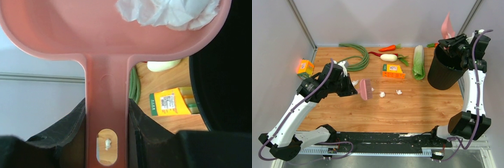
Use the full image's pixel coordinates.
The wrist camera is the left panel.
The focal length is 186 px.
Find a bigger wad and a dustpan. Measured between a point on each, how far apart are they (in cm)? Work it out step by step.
Bigger wad: at (173, 0), depth ≈ 11.4 cm
Dustpan: at (100, 26), depth ≈ 12.8 cm
Difference in the image plane ≈ 4.8 cm
Depth difference = 12.8 - 11.4 = 1.4 cm
Distance = sqrt(difference in the image plane^2 + depth difference^2) = sqrt(4.8^2 + 1.4^2) = 5.0 cm
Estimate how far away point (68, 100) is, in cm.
107.1
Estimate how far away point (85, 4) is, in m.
0.13
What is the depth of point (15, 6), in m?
0.12
